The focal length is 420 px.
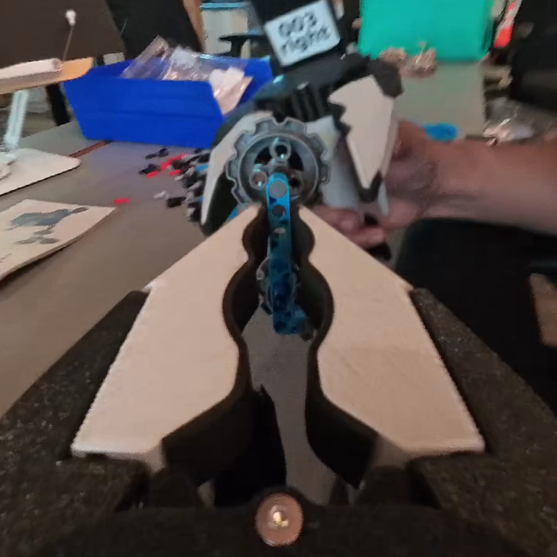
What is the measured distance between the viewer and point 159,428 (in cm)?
6.8

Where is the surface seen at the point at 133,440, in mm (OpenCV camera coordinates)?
(-22, 24, 67)

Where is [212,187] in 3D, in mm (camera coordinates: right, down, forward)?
(-28, -40, 177)

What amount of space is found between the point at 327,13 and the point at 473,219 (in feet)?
0.74

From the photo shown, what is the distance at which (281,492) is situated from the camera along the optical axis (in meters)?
0.06

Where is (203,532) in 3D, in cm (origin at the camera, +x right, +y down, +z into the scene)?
(-0.9, 3.0, 5.3)

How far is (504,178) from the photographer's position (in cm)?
31.9

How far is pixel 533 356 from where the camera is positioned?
0.797 feet

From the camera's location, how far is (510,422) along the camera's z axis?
0.07m

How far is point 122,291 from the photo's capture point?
34.6 centimetres

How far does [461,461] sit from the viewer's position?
0.209 ft

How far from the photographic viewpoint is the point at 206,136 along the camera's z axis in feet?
2.05

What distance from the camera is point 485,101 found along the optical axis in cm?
129.6

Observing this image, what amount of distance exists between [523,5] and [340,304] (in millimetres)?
3628
